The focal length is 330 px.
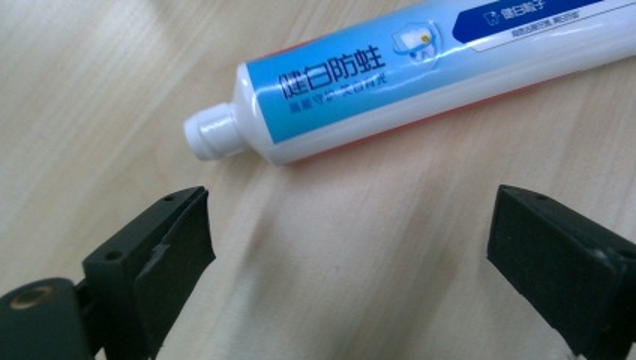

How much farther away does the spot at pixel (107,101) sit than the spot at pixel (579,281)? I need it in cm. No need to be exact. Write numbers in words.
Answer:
Eight centimetres.
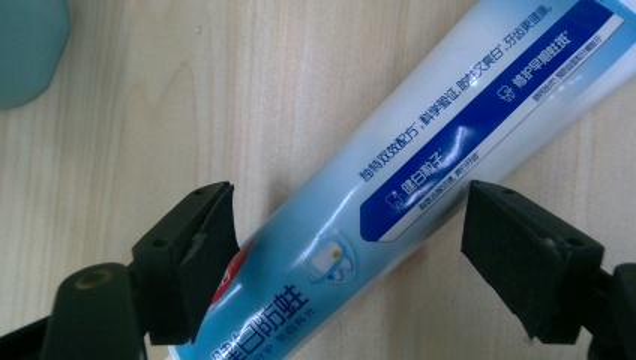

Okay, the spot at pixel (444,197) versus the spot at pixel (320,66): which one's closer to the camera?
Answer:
The spot at pixel (444,197).
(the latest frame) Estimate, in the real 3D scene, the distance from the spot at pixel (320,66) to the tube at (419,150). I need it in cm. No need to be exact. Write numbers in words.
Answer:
Six centimetres.
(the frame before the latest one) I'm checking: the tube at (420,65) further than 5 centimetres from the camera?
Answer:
Yes.
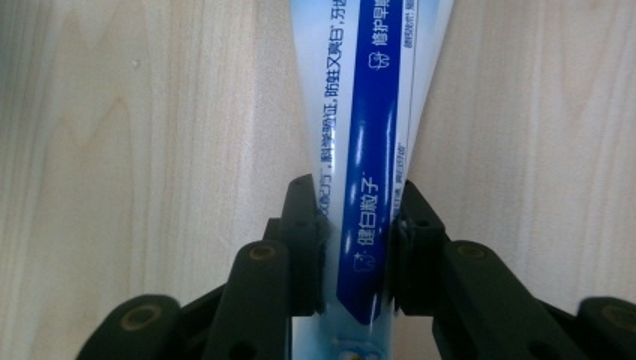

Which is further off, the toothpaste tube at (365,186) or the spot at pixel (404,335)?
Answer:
The spot at pixel (404,335).
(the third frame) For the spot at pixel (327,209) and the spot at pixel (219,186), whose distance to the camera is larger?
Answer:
The spot at pixel (219,186).
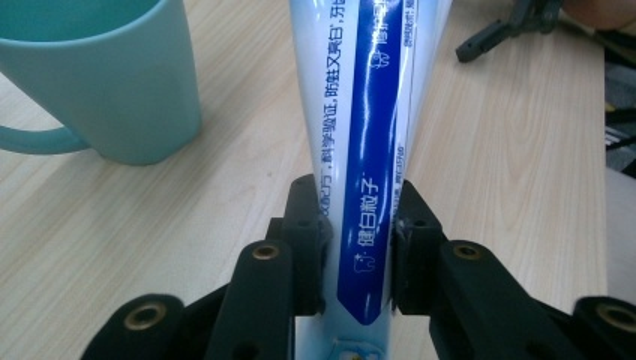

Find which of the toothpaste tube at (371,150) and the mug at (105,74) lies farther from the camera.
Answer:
The mug.
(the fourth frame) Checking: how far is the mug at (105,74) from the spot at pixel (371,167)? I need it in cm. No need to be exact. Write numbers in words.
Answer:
Twelve centimetres.
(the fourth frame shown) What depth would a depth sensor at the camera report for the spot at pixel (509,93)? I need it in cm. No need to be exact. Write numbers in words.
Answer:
Twenty-nine centimetres.
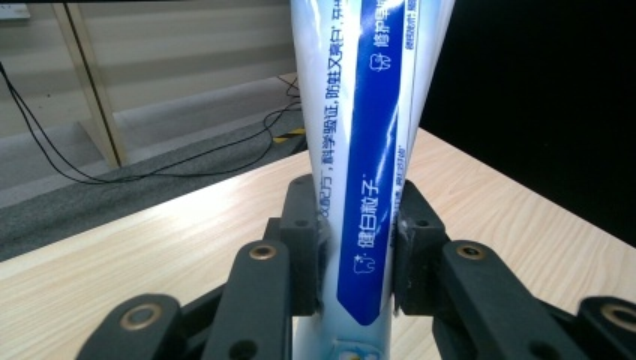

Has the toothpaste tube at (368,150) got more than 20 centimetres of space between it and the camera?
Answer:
No.
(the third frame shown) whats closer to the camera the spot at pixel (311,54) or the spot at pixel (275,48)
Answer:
The spot at pixel (311,54).
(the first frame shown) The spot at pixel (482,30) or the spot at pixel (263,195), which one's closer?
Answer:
The spot at pixel (482,30).
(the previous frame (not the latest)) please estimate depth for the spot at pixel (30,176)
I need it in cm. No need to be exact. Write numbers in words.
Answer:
Nineteen centimetres.
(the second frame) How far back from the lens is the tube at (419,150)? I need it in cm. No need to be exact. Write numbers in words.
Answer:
Ten centimetres.
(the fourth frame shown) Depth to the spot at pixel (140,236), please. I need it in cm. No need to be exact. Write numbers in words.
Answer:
Nineteen centimetres.
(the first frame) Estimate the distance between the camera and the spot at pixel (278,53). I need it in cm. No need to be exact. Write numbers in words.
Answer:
Ten centimetres.
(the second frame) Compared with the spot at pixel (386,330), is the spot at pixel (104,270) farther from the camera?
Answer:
No.
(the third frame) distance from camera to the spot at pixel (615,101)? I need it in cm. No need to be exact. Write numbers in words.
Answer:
Twelve centimetres.
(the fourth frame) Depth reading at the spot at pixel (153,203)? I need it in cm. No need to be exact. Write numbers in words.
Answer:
Twenty centimetres.
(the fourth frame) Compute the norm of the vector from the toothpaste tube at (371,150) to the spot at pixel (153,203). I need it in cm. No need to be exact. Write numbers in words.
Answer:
Sixteen centimetres.
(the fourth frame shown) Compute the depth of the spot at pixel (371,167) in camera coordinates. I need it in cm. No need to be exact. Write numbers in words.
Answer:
Eight centimetres.
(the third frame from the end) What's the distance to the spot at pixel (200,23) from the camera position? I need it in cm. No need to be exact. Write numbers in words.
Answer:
Twelve centimetres.
